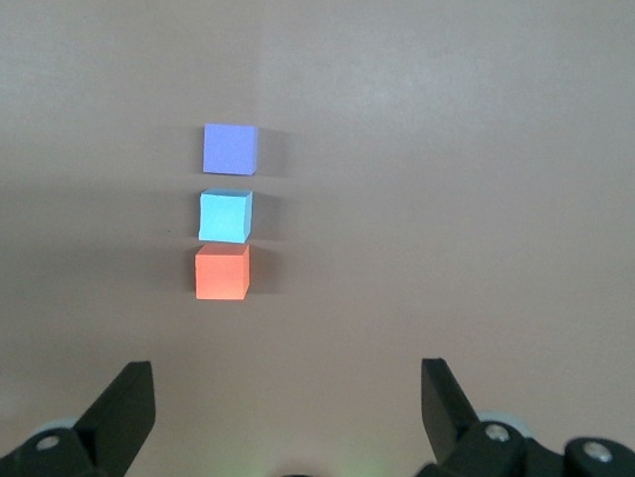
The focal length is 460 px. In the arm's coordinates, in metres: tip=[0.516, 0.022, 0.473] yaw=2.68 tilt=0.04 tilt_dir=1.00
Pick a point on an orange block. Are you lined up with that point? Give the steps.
Orange block: pixel (222, 264)
Where the gripper would land: (308, 193)
Error right in the picture: about -0.110 m
Error up in the picture: about -0.084 m
Picture right, in the arm's axes = (cos(yaw), sin(yaw)) = (cos(2.68), sin(2.68)) = (-0.895, 0.445)
Picture up, in the arm's axes = (-sin(yaw), cos(yaw)) = (-0.445, -0.895)
Move = error right * picture right + error up * picture up = -0.110 * (-0.895, 0.445) + (-0.084) * (-0.445, -0.895) = (0.136, 0.026) m
Goal = tip + move = (0.516, 0.022) + (0.136, 0.026) = (0.652, 0.048) m
Length of the move = sqrt(0.136^2 + 0.026^2) = 0.138 m
Lined up (within 0.02 m)? 0.138 >= 0.02, so no
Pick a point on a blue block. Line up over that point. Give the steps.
Blue block: pixel (225, 209)
Where the gripper would land: (308, 193)
Error right in the picture: about -0.105 m
Error up in the picture: about -0.012 m
Picture right, in the arm's axes = (cos(yaw), sin(yaw)) = (cos(2.68), sin(2.68)) = (-0.895, 0.445)
Picture up, in the arm's axes = (-sin(yaw), cos(yaw)) = (-0.445, -0.895)
Move = error right * picture right + error up * picture up = -0.105 * (-0.895, 0.445) + (-0.012) * (-0.445, -0.895) = (0.099, -0.036) m
Goal = tip + move = (0.516, 0.022) + (0.099, -0.036) = (0.615, -0.014) m
Length of the move = sqrt(0.099^2 + (-0.036)^2) = 0.105 m
Lined up before the move (within 0.02 m)? 0.105 >= 0.02, so no
